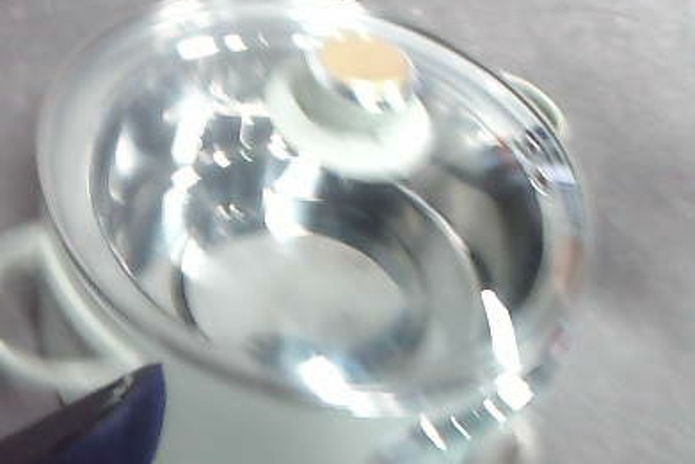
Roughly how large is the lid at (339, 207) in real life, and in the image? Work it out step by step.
True size ≈ 23.6 cm
Endpoints: (48, 96), (569, 296)
Apparent size = √((569 - 48)² + (296 - 96)²) = 558 px
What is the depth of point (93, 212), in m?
0.315
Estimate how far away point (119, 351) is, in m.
0.293
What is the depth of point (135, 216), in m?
0.395
